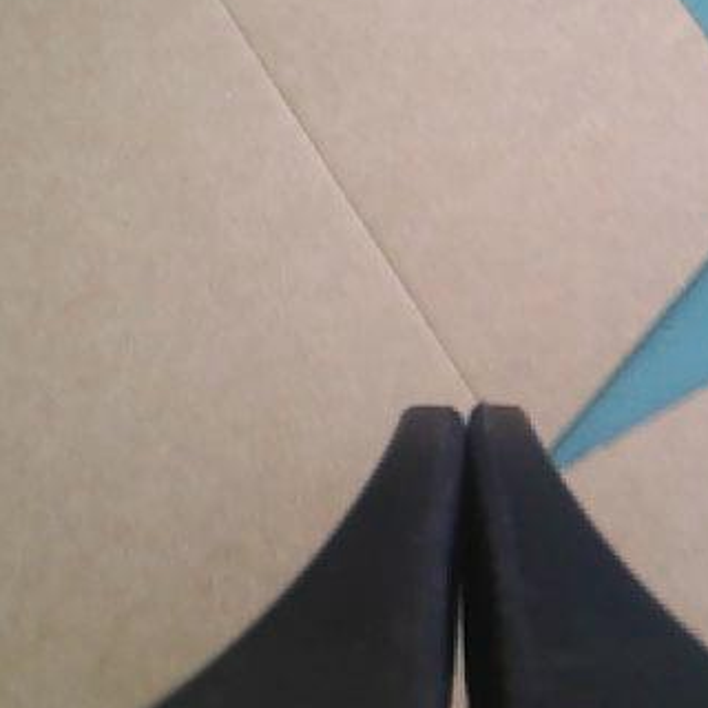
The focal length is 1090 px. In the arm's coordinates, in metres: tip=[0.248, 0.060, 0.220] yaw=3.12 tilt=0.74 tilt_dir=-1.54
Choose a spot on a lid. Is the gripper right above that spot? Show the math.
Lid: at (78, 271)
Spot straight below the gripper: (475, 554)
Offset right in the image ≈ -0.096 m
Offset up in the image ≈ 0.063 m
Image right, in the arm's axes = (cos(yaw), sin(yaw)) = (cos(3.12), sin(3.12)) = (-1.000, 0.022)
Image up, in the arm's axes = (-sin(yaw), cos(yaw)) = (-0.022, -1.000)
Move = offset right × image right + offset up × image up = -0.096 × (-1.000, 0.022) + 0.063 × (-0.022, -1.000) = (0.095, -0.065) m
Target = tip + move = (0.248, 0.060) + (0.095, -0.065) = (0.343, -0.005) m
Distance to move = √(0.095² + (-0.065)²) = 0.115 m
Lined up (within 0.02 m)? 0.115 ≥ 0.02, so no
